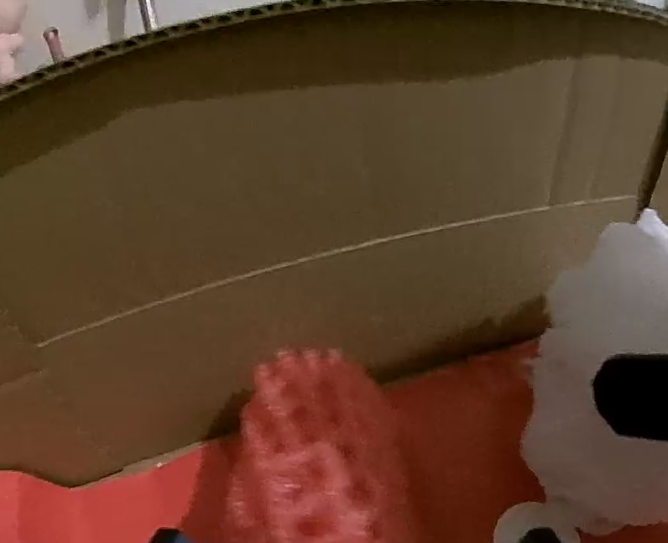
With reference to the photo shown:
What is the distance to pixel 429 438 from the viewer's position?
0.172 m

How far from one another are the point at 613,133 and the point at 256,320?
0.472 ft

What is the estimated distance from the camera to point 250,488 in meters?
0.113

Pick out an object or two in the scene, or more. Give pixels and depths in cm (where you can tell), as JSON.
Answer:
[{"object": "cardboard box", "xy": [267, 171], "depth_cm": 13.9}, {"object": "white mesh puff", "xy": [639, 300]}, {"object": "pink foam net", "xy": [315, 480]}]

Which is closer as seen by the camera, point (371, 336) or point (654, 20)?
point (654, 20)

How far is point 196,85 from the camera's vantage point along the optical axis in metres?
0.118

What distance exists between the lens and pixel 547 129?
15.7 cm

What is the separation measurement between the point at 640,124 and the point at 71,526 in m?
0.255

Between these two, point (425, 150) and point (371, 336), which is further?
point (371, 336)

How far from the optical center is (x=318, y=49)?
4.81 inches

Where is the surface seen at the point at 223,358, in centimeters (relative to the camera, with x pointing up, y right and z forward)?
(-2.9, -3.8, 17.4)

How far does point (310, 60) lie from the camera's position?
12.4 cm

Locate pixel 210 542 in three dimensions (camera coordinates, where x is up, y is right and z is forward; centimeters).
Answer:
(-8.6, -4.2, 14.7)

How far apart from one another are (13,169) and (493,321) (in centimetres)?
18.4

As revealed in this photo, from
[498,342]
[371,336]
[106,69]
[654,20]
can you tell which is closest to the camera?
[106,69]

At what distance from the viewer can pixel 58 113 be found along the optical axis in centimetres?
10.9

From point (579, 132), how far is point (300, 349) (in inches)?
4.99

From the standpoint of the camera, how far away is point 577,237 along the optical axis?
0.193 m
